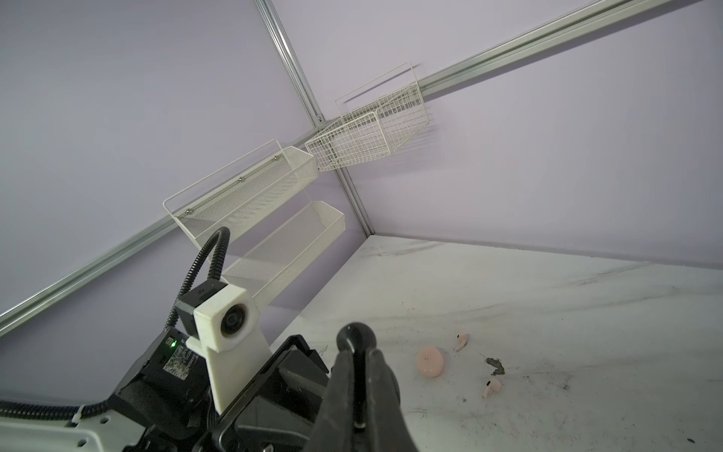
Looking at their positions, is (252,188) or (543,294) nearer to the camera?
(543,294)

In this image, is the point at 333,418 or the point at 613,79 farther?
the point at 613,79

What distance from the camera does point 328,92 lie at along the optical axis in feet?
2.405

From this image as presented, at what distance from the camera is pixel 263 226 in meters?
0.713

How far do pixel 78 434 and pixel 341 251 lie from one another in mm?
720

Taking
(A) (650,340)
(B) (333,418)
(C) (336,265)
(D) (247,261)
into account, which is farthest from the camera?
(C) (336,265)

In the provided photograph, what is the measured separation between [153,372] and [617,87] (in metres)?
0.637

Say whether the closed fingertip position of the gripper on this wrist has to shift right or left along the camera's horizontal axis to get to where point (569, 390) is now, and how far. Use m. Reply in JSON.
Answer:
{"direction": "right", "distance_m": 0.291}

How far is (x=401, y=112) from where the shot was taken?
60.0 centimetres

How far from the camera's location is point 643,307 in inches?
15.12

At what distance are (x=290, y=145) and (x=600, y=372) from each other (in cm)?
78.5

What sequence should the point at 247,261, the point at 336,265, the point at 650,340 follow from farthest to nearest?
the point at 336,265, the point at 247,261, the point at 650,340

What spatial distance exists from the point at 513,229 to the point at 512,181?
118 millimetres

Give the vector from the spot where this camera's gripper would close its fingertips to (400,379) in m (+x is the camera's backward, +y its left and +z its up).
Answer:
(-0.370, -0.080, -0.221)

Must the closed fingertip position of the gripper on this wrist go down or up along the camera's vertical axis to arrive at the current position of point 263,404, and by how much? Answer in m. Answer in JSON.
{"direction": "down", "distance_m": 0.065}

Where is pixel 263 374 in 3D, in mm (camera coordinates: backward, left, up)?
(-197, 73, -112)

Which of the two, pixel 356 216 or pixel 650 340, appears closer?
pixel 650 340

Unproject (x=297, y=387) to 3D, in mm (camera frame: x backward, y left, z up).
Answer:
(-190, 44, -117)

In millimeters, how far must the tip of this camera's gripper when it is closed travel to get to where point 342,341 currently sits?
10

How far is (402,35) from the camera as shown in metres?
0.512

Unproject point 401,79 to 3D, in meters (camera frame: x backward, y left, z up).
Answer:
(-0.562, -0.100, 0.293)

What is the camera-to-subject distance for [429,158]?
2.093ft

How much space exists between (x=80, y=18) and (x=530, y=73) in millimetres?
831

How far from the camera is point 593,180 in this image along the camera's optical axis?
17.44 inches

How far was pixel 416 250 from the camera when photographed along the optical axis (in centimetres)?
74.9

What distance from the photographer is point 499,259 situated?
1.911 feet

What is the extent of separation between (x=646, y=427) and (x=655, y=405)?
0.029 metres
